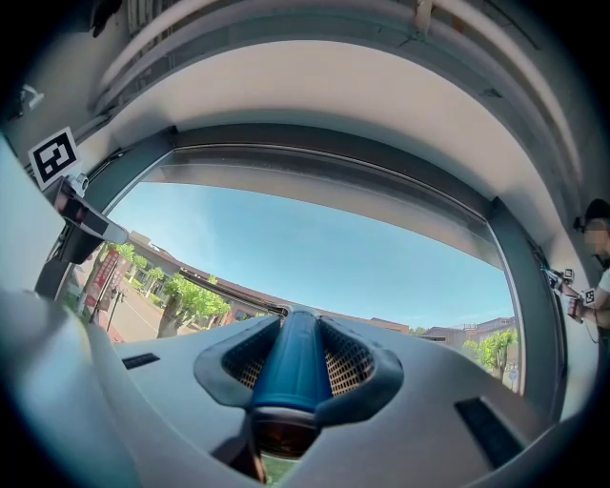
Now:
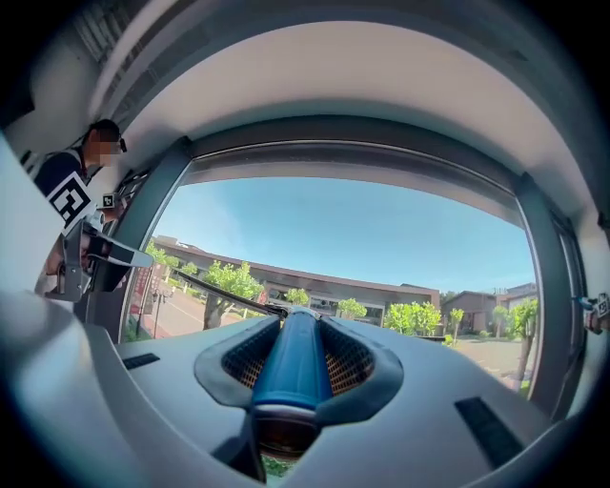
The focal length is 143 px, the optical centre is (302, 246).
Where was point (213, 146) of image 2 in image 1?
[199, 139]
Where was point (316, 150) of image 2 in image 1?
[288, 159]
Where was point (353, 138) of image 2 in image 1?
[321, 151]
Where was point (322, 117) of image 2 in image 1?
[298, 130]
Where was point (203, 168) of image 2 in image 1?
[183, 160]
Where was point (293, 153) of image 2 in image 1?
[266, 160]
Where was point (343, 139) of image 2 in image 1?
[312, 151]
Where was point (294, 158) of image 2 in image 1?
[268, 166]
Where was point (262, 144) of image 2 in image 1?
[240, 146]
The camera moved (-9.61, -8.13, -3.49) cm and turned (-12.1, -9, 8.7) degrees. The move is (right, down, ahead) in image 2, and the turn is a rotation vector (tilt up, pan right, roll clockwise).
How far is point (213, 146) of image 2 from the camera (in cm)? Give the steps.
In image 1: (199, 139)
Lens distortion: too large to triangulate
Depth by eye ≈ 51.8 cm
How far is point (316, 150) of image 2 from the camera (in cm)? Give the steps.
In image 1: (288, 159)
Lens distortion: too large to triangulate
Depth by eye ≈ 47.9 cm
